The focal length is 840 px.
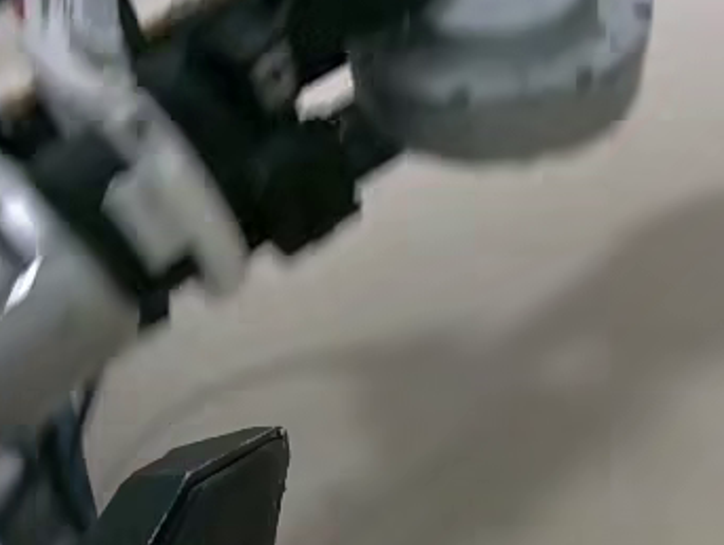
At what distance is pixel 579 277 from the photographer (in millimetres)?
319

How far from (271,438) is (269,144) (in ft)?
0.450

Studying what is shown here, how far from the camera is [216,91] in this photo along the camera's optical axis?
0.223 metres

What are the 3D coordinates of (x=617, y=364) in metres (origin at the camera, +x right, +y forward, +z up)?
(0.085, 0.269, -0.030)

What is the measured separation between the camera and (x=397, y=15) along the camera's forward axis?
9.20 inches

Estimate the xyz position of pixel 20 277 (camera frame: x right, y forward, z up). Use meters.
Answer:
(-0.079, 0.204, -0.002)

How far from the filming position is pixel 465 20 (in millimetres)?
231

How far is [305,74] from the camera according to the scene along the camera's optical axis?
0.231 m

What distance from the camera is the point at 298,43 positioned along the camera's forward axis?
0.738 ft

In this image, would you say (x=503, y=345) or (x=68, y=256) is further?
(x=503, y=345)

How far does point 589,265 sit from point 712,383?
9.0 cm

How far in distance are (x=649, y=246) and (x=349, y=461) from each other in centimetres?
14.2

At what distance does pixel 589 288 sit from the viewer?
0.309 meters

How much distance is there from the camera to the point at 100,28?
0.794ft

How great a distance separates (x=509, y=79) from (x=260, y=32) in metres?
0.066

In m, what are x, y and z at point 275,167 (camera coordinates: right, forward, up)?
(-0.021, 0.219, 0.026)

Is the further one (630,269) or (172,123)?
(630,269)

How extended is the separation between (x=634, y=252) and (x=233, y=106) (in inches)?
6.69

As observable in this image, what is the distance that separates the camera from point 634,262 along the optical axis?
12.26 inches

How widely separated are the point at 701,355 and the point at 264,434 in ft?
0.652

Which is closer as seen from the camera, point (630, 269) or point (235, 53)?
point (235, 53)
